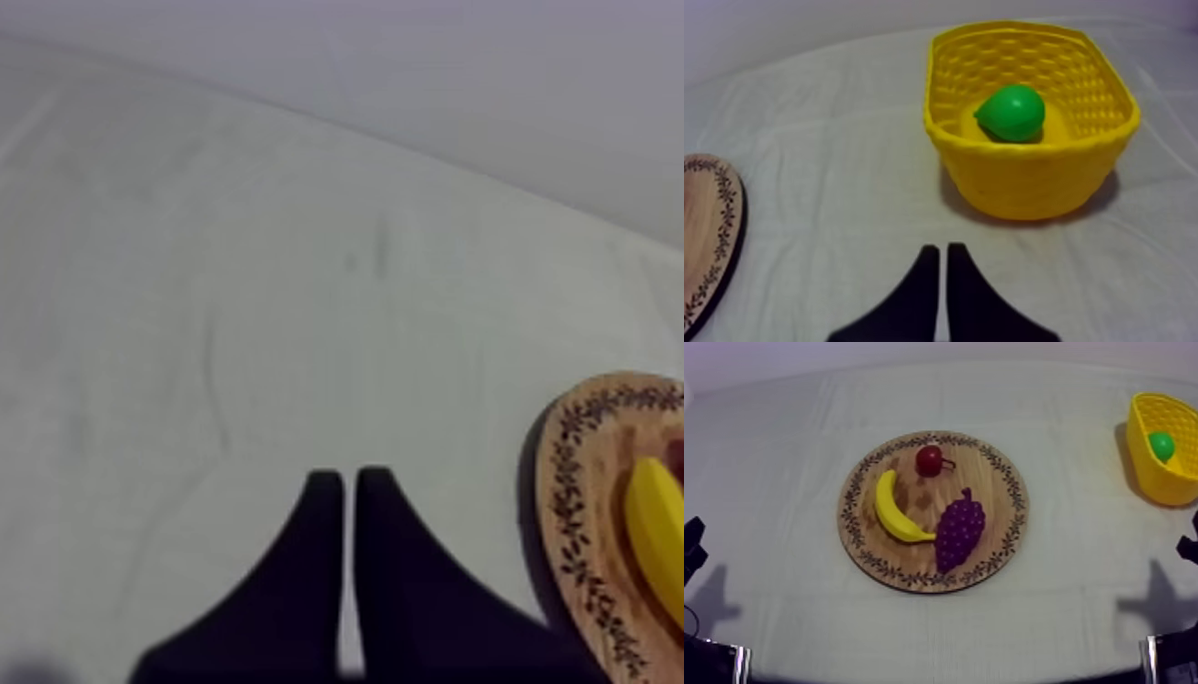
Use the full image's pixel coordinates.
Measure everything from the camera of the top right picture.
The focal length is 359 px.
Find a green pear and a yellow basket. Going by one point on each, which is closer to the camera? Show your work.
Green pear: at (1012, 111), depth ≈ 36.2 cm
Yellow basket: at (1033, 188), depth ≈ 27.1 cm
Compare the depths: 27.1 < 36.2
Closer to the camera: yellow basket
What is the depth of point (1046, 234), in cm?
30.8
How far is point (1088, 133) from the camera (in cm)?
36.2
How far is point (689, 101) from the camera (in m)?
0.520
